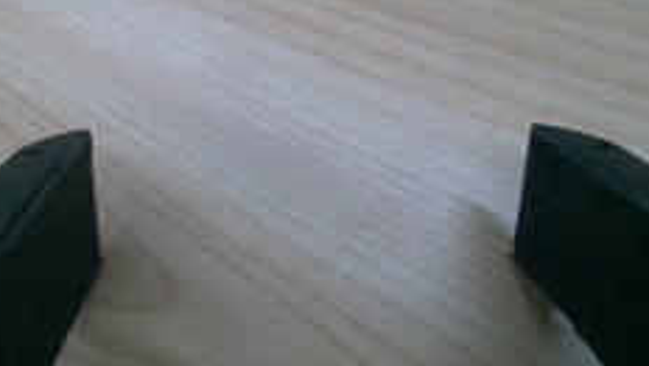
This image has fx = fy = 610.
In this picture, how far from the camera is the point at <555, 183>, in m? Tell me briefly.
Seen from the camera, the point at <555, 183> lies at a depth of 0.09 metres.
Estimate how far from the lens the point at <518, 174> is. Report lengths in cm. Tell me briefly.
The range from the camera to the point at <518, 174> is 12 centimetres.
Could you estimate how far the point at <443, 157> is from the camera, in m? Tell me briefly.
From the viewpoint of this photo, the point at <443, 157> is 0.12 metres away.
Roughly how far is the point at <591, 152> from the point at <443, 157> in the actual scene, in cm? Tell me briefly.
Straight-line distance, the point at <591, 152> to the point at <443, 157>: 4 centimetres.
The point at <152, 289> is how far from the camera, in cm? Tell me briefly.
The point at <152, 289> lies at roughly 10 centimetres from the camera.
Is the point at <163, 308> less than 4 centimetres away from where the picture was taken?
No.
